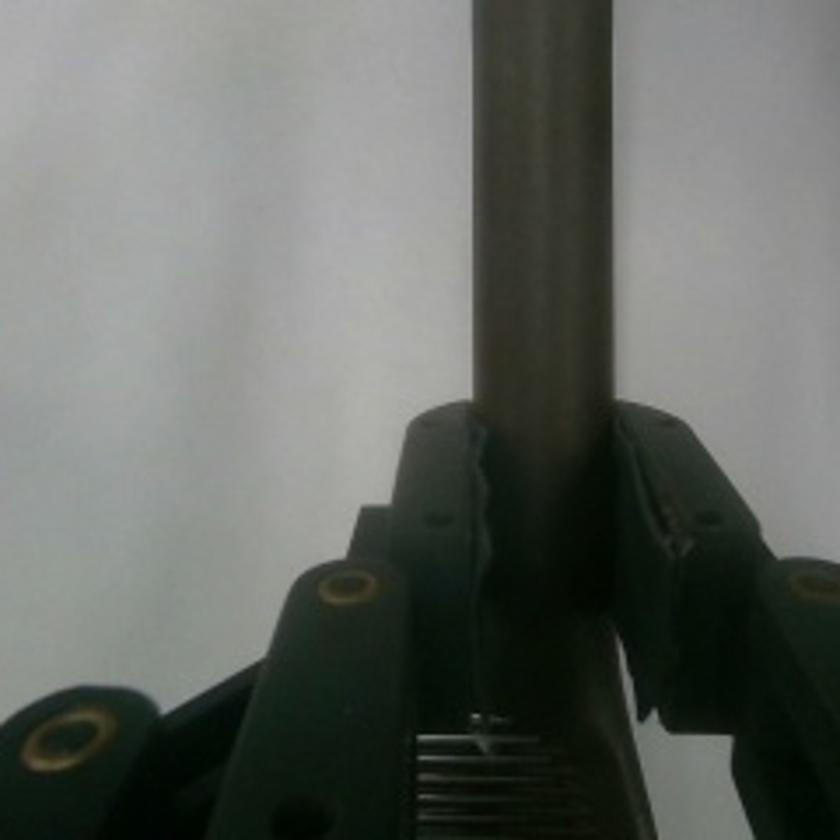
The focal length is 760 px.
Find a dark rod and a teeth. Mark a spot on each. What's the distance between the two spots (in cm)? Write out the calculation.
Dark rod: pixel (544, 40), depth ~ 7.9 cm
Teeth: pixel (498, 782), depth ~ 8.0 cm
Offset in the image plane ~ 7.8 cm
Depth offset = 8.0 - 7.9 = 0.1 cm
Straight-line distance = sqrt(offset in the image plane**2 + depth offset**2) = sqrt(7.8**2 + 0.1**2) = 7.8 cm
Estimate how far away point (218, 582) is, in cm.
18.0
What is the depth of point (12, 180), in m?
0.20
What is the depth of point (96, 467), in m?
0.18
